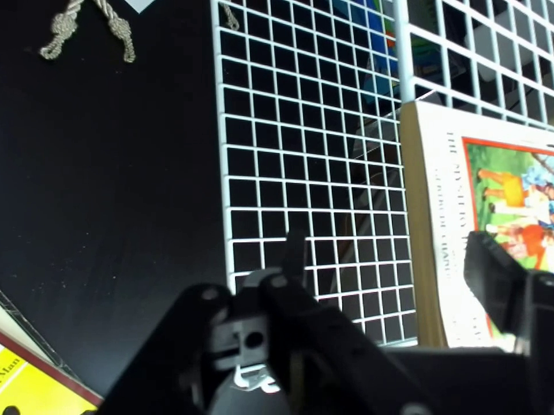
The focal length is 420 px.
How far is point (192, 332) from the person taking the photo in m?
0.10

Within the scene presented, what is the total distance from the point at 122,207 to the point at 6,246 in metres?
0.11

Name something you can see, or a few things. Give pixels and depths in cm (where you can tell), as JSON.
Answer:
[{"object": "book", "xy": [523, 214], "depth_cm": 22.0}, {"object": "top grid", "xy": [511, 61]}]

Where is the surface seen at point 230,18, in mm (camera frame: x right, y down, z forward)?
(-65, -269, 607)

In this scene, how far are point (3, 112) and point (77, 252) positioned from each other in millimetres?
156

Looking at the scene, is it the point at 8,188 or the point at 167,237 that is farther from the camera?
the point at 167,237

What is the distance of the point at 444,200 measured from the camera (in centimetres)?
18.9

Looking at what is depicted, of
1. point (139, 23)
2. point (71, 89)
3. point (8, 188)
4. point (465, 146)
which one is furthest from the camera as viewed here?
point (139, 23)

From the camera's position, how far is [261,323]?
0.12 m

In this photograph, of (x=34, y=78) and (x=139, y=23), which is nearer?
(x=34, y=78)

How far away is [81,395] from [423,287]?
1.204 ft

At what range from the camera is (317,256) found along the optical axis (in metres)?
0.62

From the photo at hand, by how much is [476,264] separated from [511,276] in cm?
2.6

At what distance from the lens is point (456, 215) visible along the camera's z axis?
0.629ft

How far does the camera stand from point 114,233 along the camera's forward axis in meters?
0.48

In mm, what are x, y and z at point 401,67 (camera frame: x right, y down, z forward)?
(59, -67, 197)

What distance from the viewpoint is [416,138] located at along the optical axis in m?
0.19

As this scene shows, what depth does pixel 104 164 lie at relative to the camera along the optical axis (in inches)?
19.26
